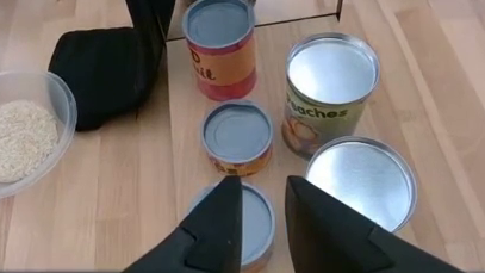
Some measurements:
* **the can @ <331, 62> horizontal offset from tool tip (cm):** 7 to the right
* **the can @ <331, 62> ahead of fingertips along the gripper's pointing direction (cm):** 20
